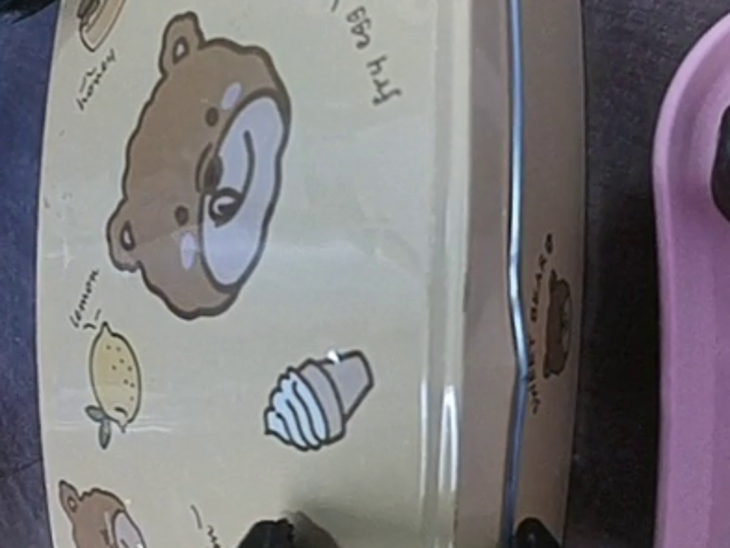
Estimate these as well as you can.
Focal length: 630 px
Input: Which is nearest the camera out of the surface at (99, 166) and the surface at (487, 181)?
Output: It looks like the surface at (487, 181) is nearer.
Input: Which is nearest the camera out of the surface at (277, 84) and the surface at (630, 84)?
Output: It looks like the surface at (277, 84) is nearer.
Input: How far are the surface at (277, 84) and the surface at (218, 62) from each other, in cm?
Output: 1.6cm or so.
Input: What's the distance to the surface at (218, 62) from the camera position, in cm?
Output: The camera is 10.5cm from the surface at (218, 62).
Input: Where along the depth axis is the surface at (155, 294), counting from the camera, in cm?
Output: I'd say 11.4cm.
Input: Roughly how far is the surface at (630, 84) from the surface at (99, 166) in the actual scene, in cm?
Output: About 11.4cm apart.
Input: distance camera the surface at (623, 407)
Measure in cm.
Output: Its depth is about 11.9cm.
